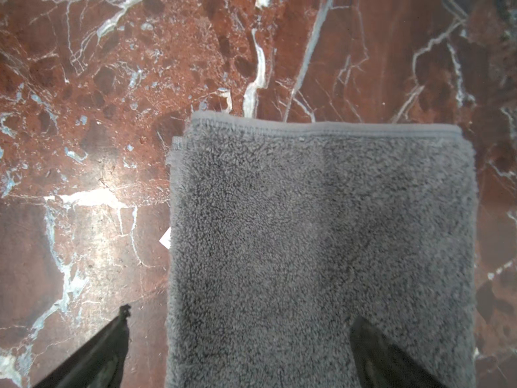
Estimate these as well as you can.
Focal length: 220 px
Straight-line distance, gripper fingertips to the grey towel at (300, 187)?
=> Looks like 10.1 centimetres.
